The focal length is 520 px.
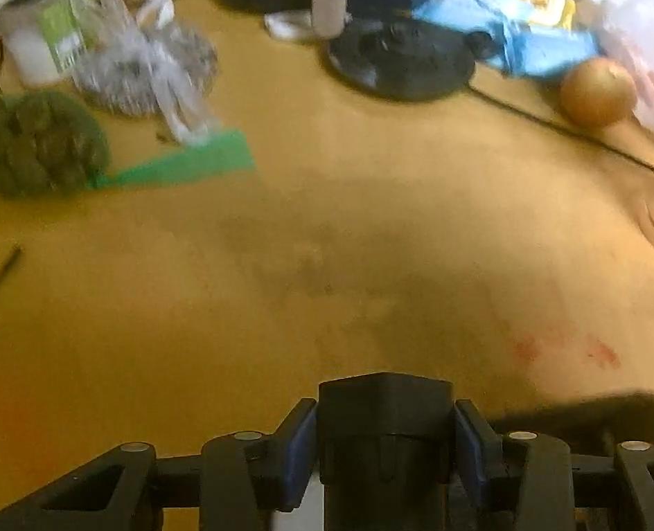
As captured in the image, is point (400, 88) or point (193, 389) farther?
point (400, 88)

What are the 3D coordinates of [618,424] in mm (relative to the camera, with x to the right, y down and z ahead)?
(155, 85, 236)

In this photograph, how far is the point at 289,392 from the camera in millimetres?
294

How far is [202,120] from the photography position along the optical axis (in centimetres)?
39.6

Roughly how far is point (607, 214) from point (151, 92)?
39.6 centimetres

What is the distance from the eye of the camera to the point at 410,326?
0.320 m

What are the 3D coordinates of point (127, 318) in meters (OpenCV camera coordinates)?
(-0.128, 0.033, 0.313)

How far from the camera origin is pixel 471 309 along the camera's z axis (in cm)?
32.8

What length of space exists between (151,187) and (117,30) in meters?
0.169

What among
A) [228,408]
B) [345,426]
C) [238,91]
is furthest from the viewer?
[238,91]

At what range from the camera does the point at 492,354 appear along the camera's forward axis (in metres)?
0.311

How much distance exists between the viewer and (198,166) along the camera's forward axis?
37.9 cm

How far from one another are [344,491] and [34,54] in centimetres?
47.9

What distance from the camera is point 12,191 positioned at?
0.347m

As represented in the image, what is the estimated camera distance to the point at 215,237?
1.144ft

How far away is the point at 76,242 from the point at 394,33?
1.057 ft

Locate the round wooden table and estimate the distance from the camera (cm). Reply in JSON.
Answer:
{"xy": [322, 248], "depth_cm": 34.7}

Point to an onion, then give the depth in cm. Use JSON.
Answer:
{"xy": [597, 93], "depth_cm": 39.7}

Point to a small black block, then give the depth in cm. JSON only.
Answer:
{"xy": [384, 421], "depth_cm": 11.9}

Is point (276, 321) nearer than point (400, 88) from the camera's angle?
Yes

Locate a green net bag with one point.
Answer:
(41,145)
